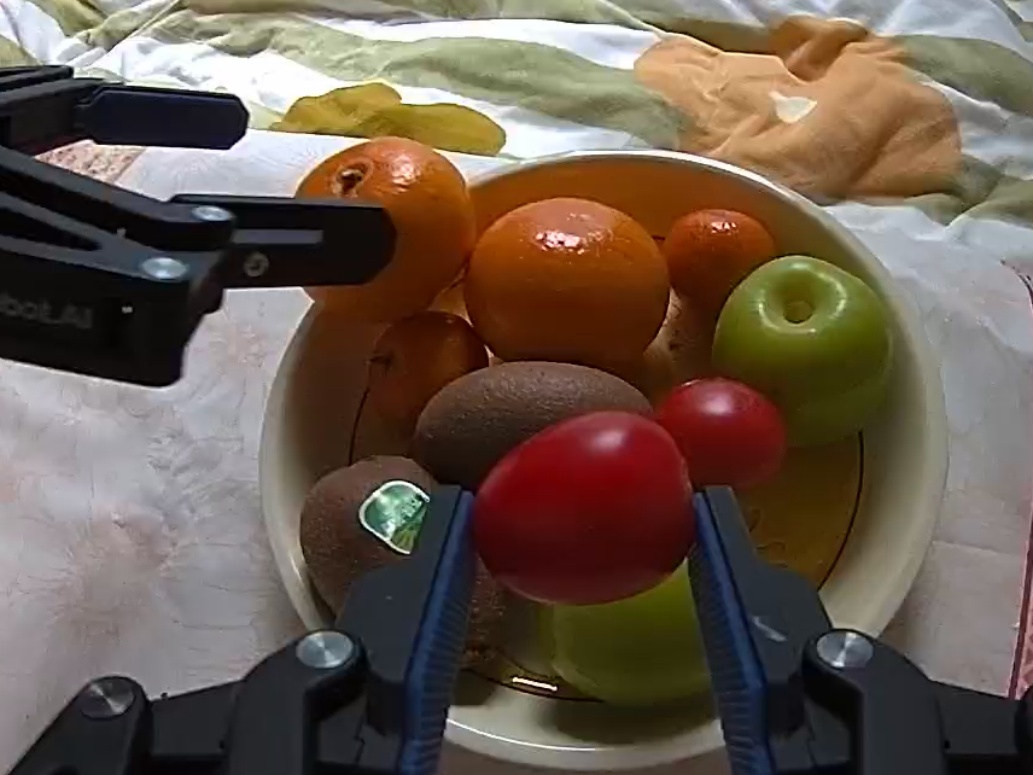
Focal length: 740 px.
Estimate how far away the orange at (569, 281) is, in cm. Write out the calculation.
True size ≈ 5.8 cm
Edge pixels: (468, 269), (667, 294)
Apparent size = √((667 - 468)² + (294 - 269)²) = 201 px
Distance from the camera = focal length · true size / apparent size = 740 · 5.8 / 201 = 21.4 cm
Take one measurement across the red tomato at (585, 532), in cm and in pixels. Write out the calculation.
True size ≈ 2.8 cm
Edge pixels: (564, 422), (599, 601)
Apparent size = √((599 - 564)² + (601 - 422)²) = 182 px
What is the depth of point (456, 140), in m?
0.59
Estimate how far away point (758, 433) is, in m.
0.17
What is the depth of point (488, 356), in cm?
22.0
